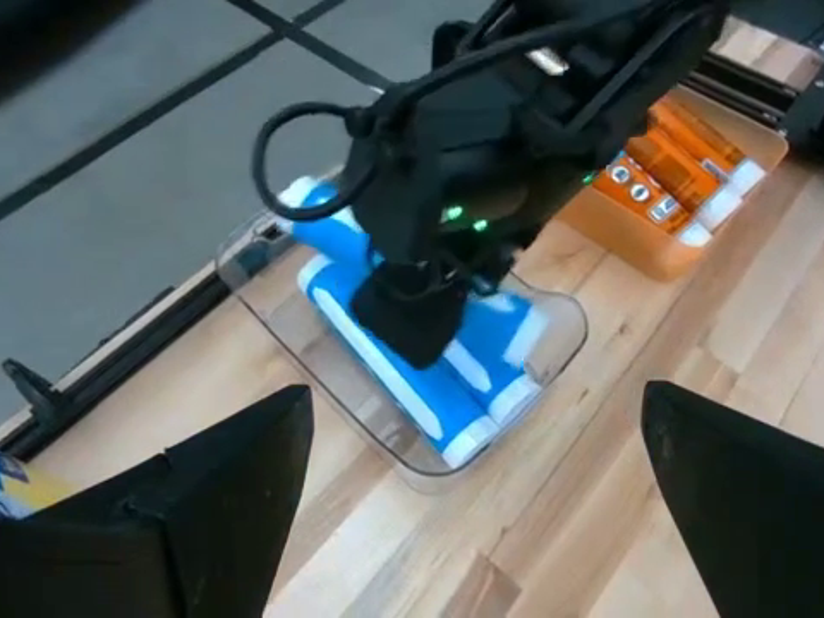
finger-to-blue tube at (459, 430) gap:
30.0 centimeters
